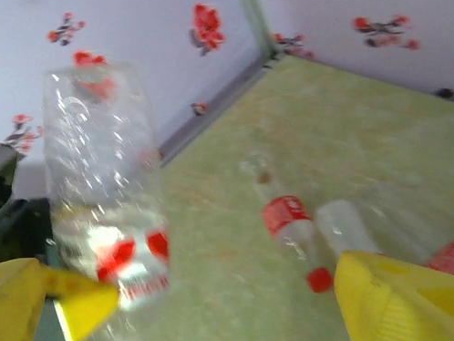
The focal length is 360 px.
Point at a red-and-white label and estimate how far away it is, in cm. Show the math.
Position in the image: (134, 265)
Edge pixels: (103, 281), (168, 263)
Size in pixels = √((168 − 103)² + (281 − 263)²) = 67 px
Actual size ≈ 4.3 cm
Distance = focal length × actual size ÷ size in pixels = 360 × 4.3 ÷ 67 = 23.1 cm
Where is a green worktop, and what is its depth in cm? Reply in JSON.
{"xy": [398, 150], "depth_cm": 54.4}
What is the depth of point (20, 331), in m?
0.08
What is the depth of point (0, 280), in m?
0.08
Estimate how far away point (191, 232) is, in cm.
62.2
